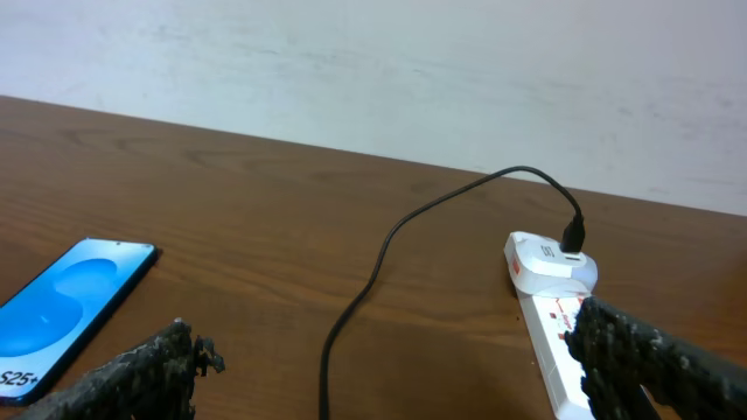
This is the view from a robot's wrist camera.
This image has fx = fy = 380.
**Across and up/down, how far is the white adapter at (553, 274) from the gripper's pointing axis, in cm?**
Right by 15.5 centimeters, then down by 11.4 centimeters.

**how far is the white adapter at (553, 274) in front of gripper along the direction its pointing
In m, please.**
About 0.198 meters.

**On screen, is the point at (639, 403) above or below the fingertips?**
Below.

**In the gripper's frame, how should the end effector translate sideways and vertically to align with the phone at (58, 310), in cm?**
Left by 23.5 centimeters, then down by 11.6 centimeters.

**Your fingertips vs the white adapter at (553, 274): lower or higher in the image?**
Lower.

